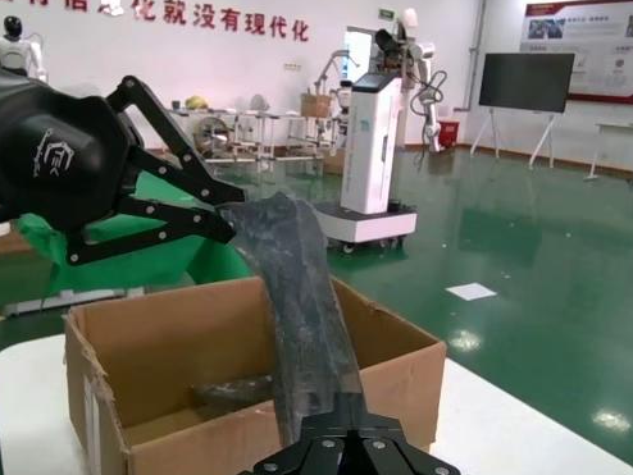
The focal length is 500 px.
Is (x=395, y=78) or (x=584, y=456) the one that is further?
(x=395, y=78)

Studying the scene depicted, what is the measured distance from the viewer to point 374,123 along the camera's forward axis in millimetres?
3155

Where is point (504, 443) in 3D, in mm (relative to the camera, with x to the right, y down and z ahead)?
(226, 249, 607)

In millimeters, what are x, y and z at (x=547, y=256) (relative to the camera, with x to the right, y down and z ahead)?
(1622, 135, 3504)

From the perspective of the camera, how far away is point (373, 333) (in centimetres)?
58.7

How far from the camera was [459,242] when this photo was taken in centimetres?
370.0

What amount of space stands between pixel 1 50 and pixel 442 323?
497.0 cm

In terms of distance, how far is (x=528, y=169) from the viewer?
21.880 feet

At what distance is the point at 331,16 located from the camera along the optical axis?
6.297 meters

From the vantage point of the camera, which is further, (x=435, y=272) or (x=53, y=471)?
(x=435, y=272)

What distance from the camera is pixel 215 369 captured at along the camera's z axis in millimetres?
635

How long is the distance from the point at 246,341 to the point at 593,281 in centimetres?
309.0

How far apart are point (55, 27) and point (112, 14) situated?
22.68 inches

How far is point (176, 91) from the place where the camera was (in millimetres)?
5699

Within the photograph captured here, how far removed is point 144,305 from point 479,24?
7914mm

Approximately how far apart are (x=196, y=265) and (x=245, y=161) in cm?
436.7

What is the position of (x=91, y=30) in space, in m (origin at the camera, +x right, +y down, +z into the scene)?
(-2.367, -2.185, 5.194)

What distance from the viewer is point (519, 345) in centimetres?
230.9

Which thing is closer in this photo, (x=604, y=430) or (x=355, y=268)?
(x=604, y=430)

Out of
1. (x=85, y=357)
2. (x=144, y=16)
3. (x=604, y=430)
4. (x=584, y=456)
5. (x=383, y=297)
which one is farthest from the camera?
(x=144, y=16)

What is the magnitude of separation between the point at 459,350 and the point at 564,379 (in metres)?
0.430

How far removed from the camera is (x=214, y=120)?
225.36 inches

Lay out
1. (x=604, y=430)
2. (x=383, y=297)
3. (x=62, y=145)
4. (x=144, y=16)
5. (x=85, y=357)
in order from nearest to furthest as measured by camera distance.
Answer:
(x=62, y=145), (x=85, y=357), (x=604, y=430), (x=383, y=297), (x=144, y=16)
